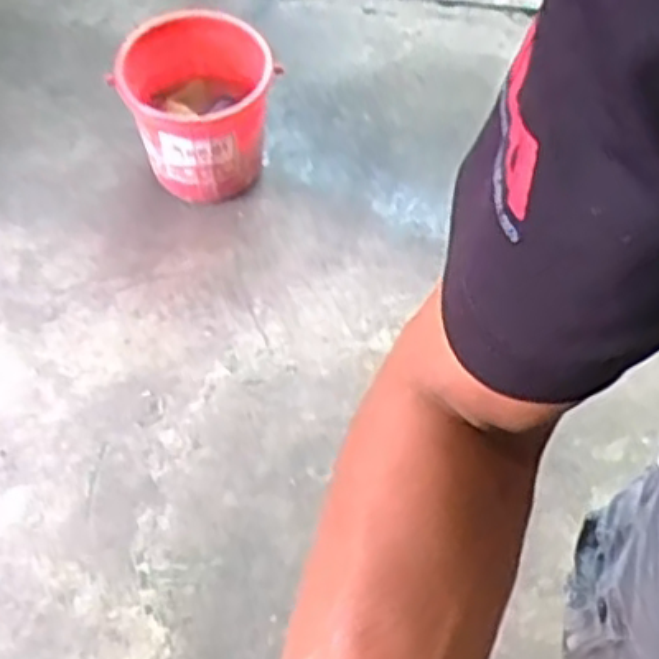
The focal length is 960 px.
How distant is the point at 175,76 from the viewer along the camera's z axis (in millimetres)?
1681

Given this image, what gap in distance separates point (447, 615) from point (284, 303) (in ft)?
4.07

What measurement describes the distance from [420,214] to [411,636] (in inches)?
50.89

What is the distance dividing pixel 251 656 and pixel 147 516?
0.820 ft

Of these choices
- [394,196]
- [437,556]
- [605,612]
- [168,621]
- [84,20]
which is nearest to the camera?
[437,556]

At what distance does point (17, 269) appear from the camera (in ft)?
5.10

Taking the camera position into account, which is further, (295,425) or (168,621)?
(295,425)

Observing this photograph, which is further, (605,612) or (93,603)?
(93,603)

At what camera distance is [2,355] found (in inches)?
58.39

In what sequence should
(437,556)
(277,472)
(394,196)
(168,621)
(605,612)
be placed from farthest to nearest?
(394,196), (277,472), (168,621), (605,612), (437,556)

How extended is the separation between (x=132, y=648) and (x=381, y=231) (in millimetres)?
789

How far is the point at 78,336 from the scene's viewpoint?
151.0 cm

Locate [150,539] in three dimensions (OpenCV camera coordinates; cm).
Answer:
(-24.9, 29.3, 133.2)

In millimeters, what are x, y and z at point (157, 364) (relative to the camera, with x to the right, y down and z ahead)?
(-261, 54, 1464)

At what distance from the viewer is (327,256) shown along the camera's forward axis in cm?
160.8

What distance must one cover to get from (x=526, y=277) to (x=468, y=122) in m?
1.66

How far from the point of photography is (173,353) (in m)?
1.48

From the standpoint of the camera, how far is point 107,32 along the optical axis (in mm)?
1952

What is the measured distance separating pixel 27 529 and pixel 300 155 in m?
0.79

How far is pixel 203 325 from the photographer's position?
1.53 meters

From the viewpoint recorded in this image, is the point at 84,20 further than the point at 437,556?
Yes

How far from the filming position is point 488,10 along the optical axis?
2.12 meters

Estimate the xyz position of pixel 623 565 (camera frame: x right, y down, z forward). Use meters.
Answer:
(0.220, 0.177, 0.706)
